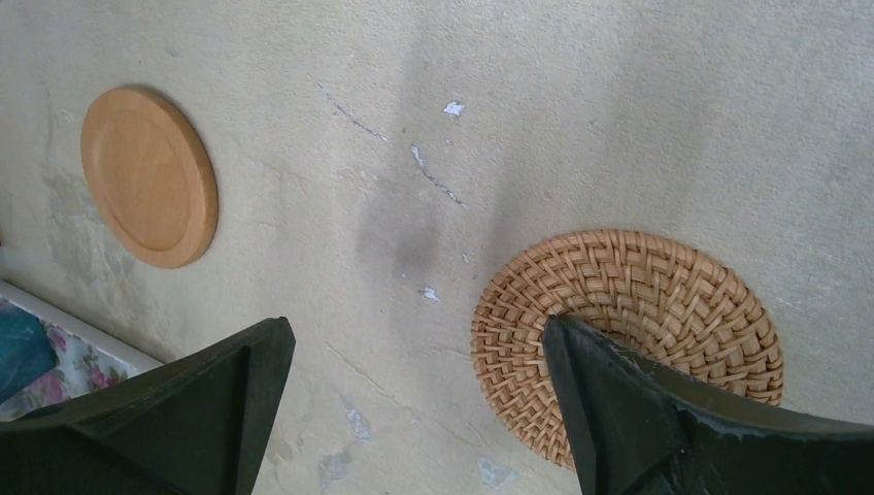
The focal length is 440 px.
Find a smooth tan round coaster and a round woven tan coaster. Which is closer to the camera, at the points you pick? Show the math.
Smooth tan round coaster: pixel (149, 177), depth ≈ 21.5 cm
Round woven tan coaster: pixel (650, 291), depth ≈ 13.8 cm
Compare the depths: 13.8 < 21.5
Closer to the camera: round woven tan coaster
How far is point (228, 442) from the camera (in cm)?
10.6
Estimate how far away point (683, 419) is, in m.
0.070
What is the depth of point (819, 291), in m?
0.124
